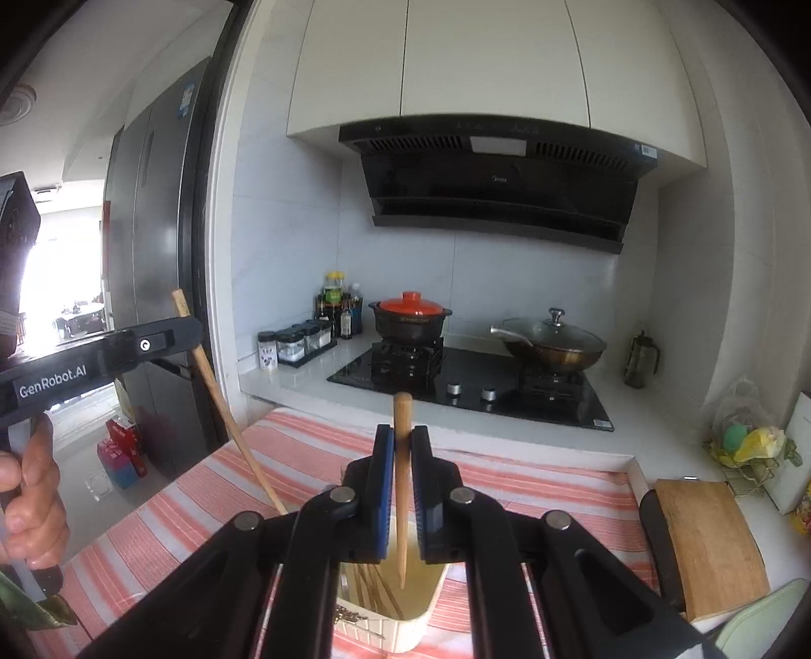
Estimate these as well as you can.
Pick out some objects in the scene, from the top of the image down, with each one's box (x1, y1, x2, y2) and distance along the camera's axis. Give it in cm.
- black range hood: [339, 115, 657, 253], 74.7 cm
- black pot with red lid: [368, 291, 452, 346], 85.7 cm
- sauce bottle: [340, 294, 352, 339], 117.2 cm
- wok with glass lid: [490, 308, 607, 375], 69.0 cm
- seasoning jar: [315, 319, 333, 347], 105.6 cm
- seasoning jar: [301, 322, 321, 354], 97.9 cm
- seasoning jar: [276, 328, 306, 364], 88.3 cm
- seasoning jar: [257, 332, 278, 372], 82.3 cm
- black gas stove: [328, 339, 614, 431], 84.8 cm

